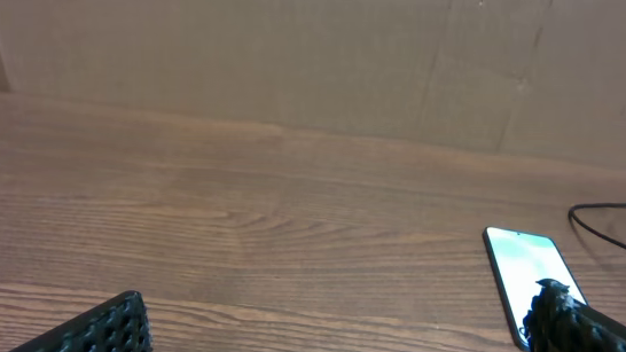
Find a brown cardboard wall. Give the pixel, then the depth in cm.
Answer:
(303,52), 56.8 cm

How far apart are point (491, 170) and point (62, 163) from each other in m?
0.583

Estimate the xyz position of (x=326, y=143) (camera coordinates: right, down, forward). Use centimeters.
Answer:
(2.1, -5.0, 57.7)

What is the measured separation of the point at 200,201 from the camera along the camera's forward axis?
1.360 ft

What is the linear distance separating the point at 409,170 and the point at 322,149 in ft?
0.431

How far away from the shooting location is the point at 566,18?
0.524 metres

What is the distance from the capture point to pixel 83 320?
3.02 inches

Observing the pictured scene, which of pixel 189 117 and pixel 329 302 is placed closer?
pixel 329 302

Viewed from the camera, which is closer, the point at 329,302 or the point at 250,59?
the point at 329,302

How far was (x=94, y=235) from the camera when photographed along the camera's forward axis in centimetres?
35.1

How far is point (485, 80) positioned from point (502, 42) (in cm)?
5.9

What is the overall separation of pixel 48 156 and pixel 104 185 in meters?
0.105

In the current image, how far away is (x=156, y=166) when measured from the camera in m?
0.468

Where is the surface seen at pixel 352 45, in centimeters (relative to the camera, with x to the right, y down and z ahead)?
(6.0, -19.6, 55.9)

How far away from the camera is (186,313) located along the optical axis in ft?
0.941

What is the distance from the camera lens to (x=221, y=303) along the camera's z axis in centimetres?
29.8

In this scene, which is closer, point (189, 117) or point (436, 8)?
point (436, 8)

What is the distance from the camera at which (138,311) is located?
0.310 ft
